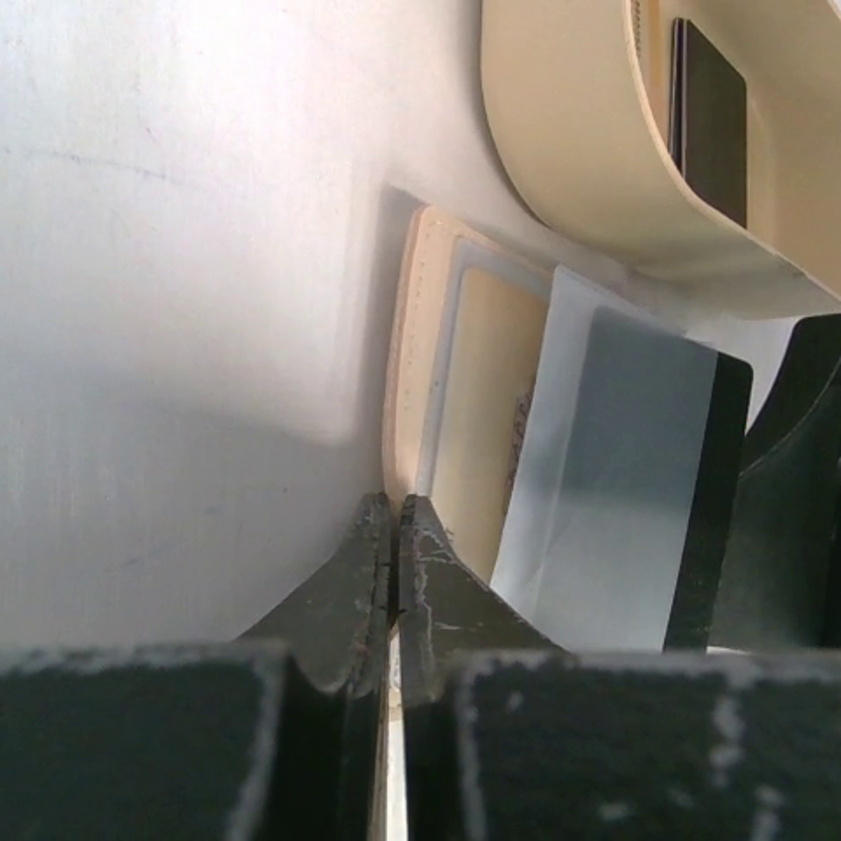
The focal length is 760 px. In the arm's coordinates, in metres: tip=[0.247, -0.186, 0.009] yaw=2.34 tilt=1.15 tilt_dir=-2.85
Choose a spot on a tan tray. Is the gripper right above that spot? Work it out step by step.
Tan tray: at (573, 53)
Going straight down, the gripper lands at: (372, 511)
Gap right in the image ≈ 0.030 m
Gap up in the image ≈ 0.097 m
Image right, in the arm's axes = (cos(yaw), sin(yaw)) = (cos(2.34), sin(2.34)) = (-0.696, 0.718)
Image up, in the arm's axes = (-sin(yaw), cos(yaw)) = (-0.718, -0.696)
Move = gap right × image right + gap up × image up = 0.030 × (-0.696, 0.718) + 0.097 × (-0.718, -0.696) = (-0.091, -0.046) m
Target = tip + move = (0.247, -0.186) + (-0.091, -0.046) = (0.156, -0.232) m
Length of the move = √((-0.091)² + (-0.046)²) = 0.102 m
Lined up (within 0.02 m)? 0.102 ≥ 0.02, so no
